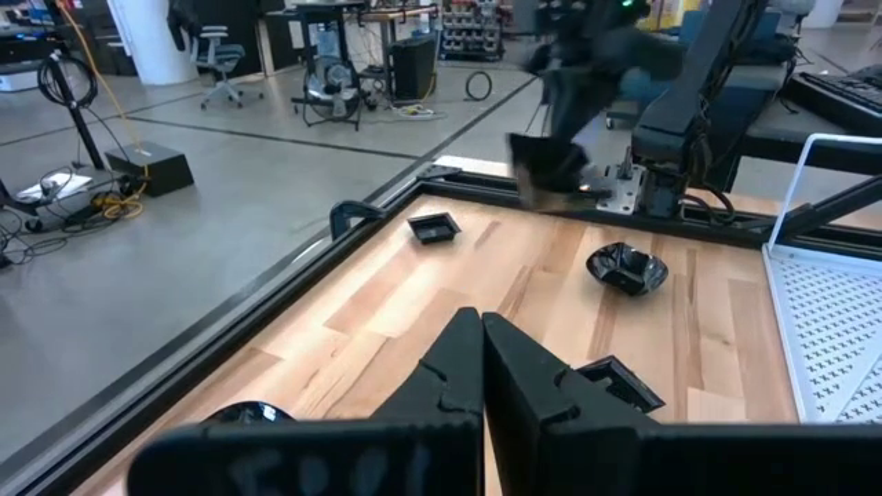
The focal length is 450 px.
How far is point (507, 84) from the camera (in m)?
5.191
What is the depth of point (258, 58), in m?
5.019
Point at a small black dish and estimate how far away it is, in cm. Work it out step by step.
Location: (623, 267)
Edge pixels: (595, 253), (661, 284)
Span in pixels = sqrt((661 - 595)^2 + (284 - 253)^2) = 73 px
Physical span: about 7.9 cm
Distance from the camera = focal length * physical span / span in pixels = 450 * 7.9 / 73 = 48.7 cm
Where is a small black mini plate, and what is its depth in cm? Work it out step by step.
Location: (436, 228)
Edge pixels: (414, 231), (456, 224)
Span in pixels = sqrt((456 - 414)^2 + (231 - 224)^2) = 43 px
Physical span: about 5.9 cm
Distance from the camera = focal length * physical span / span in pixels = 450 * 5.9 / 43 = 61.7 cm
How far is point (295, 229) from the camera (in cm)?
249.7
